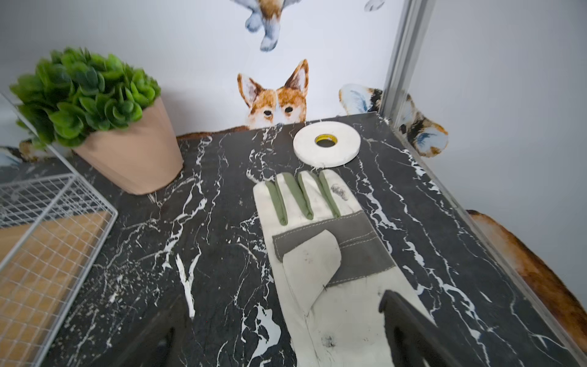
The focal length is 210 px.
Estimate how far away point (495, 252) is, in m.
0.234
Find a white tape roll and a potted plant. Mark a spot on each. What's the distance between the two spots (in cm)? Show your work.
White tape roll: at (325, 131), depth ≈ 40.1 cm
Potted plant: at (92, 106), depth ≈ 22.9 cm
Difference in the image plane ≈ 29.4 cm
Depth difference = 40.1 - 22.9 = 17.2 cm
Distance = √(difference in the image plane² + depth difference²) = √(29.4² + 17.2²) = 34.1 cm
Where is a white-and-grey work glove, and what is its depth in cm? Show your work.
Pixel: (335, 270)
Edges: (276, 287), (388, 254)
Span in pixels = √((388 - 276)² + (287 - 254)²) = 117 px
Actual span ≈ 13.3 cm
Distance from the camera = focal length × actual span / span in pixels = 210 × 13.3 / 117 = 23.9 cm
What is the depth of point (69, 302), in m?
0.237
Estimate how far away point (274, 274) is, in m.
0.237
